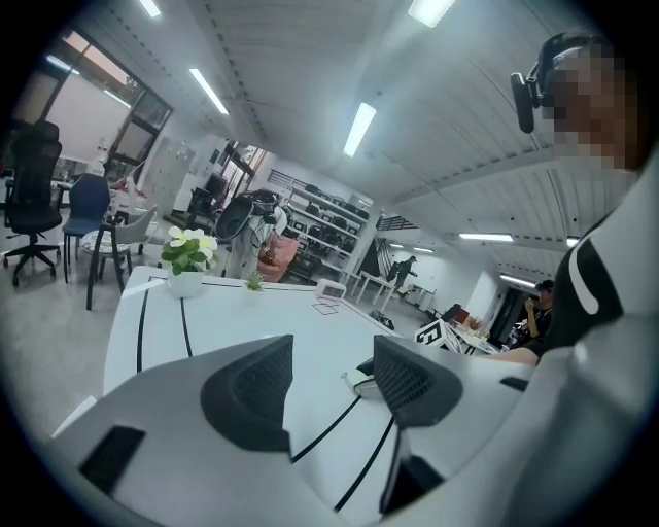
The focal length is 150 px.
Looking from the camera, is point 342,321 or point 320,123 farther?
point 320,123

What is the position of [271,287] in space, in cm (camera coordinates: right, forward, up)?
(-22.4, 54.8, -9.3)

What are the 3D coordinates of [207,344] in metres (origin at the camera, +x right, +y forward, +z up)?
(-0.210, 0.203, -0.138)

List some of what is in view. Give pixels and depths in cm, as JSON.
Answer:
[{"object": "tape measure", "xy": [360, 382], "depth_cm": 25.1}]

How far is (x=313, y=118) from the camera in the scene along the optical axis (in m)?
2.082

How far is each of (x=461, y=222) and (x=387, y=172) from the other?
217.2cm

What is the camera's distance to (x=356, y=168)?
3.220 meters

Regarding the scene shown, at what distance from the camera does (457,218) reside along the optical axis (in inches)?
118.06

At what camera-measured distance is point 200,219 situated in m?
2.022

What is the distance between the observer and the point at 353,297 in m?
4.036

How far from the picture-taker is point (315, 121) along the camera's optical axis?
215.6cm

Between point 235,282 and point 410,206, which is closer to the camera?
point 235,282

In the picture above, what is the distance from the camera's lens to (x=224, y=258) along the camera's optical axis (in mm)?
2687

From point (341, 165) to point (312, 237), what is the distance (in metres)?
1.869

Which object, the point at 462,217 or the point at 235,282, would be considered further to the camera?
the point at 462,217

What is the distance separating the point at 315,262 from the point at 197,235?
2.860 meters

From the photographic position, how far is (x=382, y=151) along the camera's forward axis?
7.653 feet

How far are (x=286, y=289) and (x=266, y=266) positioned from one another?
1661 millimetres
